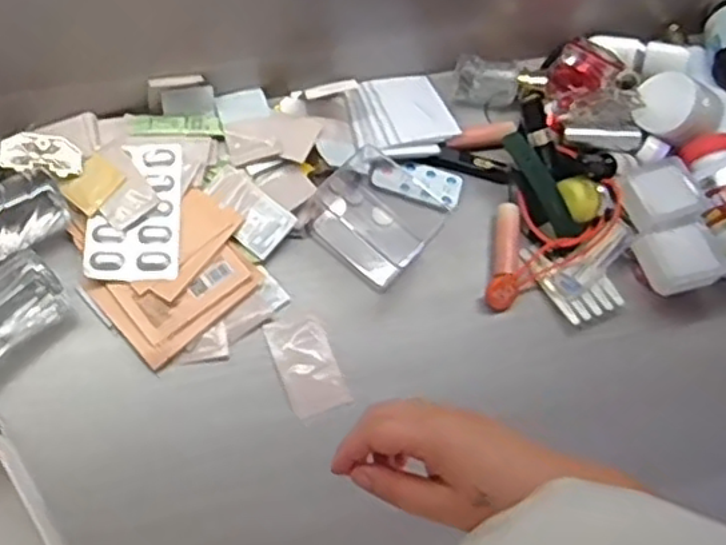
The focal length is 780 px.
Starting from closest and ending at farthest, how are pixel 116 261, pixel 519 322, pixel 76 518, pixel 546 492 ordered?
pixel 546 492, pixel 76 518, pixel 116 261, pixel 519 322

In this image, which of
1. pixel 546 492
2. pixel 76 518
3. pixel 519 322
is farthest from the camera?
pixel 519 322

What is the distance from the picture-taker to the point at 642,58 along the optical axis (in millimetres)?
813

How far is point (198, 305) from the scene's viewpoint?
0.661m

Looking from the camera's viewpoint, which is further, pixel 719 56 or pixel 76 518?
pixel 719 56

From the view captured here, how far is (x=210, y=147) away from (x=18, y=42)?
0.195 metres

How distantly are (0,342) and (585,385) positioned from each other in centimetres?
50.2

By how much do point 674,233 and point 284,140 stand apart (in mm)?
354

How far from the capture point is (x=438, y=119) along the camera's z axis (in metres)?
0.778

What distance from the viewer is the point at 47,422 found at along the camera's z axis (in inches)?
23.99

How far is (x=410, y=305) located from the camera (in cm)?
72.7

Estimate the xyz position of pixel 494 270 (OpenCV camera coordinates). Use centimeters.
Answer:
(11.7, -0.3, 74.2)

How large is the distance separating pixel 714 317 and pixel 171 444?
492 millimetres

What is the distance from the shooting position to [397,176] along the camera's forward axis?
755 mm

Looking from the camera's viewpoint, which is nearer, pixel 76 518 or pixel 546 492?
pixel 546 492

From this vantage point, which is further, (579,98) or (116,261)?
(579,98)

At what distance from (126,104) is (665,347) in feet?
1.766

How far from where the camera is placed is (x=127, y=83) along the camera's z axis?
709 millimetres

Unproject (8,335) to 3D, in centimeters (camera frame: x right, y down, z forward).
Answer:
(-29.3, 5.4, 61.2)

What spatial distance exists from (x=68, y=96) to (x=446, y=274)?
392 millimetres

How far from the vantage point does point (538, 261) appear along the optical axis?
0.748 m

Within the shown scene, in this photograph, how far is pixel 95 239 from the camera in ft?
2.167

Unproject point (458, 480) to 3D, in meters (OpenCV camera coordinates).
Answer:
(0.052, 0.118, 0.469)
